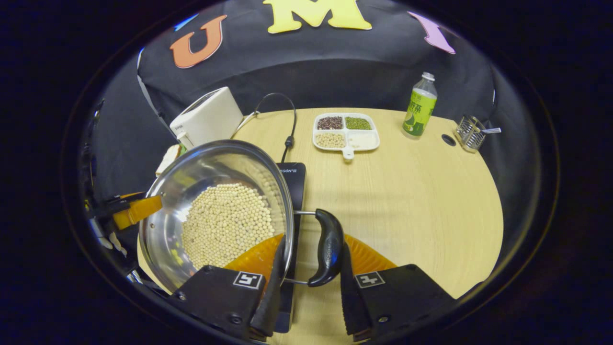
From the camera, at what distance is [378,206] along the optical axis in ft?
0.638

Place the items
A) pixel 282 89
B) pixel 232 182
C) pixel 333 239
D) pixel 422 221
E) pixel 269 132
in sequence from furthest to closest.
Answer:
1. pixel 282 89
2. pixel 269 132
3. pixel 232 182
4. pixel 422 221
5. pixel 333 239

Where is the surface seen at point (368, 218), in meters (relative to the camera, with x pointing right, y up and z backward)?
(0.082, -0.064, -0.186)

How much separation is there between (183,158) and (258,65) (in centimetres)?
47.0

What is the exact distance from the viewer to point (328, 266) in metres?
0.096

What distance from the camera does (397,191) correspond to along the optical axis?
20.3 centimetres

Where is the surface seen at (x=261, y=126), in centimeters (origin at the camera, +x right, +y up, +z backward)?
(-12.3, 14.9, -37.4)

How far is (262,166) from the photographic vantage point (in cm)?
17.4

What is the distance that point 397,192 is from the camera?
20.2cm

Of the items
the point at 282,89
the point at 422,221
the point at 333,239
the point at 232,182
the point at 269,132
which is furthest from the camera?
the point at 282,89

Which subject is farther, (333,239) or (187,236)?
(187,236)

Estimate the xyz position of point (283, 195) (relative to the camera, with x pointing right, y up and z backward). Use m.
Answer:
(-0.022, -0.020, -0.136)

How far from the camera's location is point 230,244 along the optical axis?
17.3cm

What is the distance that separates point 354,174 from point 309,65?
45.0 cm

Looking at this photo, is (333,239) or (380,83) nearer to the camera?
(333,239)

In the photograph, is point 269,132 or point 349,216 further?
point 269,132

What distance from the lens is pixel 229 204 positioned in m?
0.212

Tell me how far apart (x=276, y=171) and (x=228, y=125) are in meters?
0.333

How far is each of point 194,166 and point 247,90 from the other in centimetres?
47.2

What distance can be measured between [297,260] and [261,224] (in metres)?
0.073

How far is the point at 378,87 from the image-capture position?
16.37 inches

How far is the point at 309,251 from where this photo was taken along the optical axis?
0.174 metres

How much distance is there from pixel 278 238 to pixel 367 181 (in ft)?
0.526
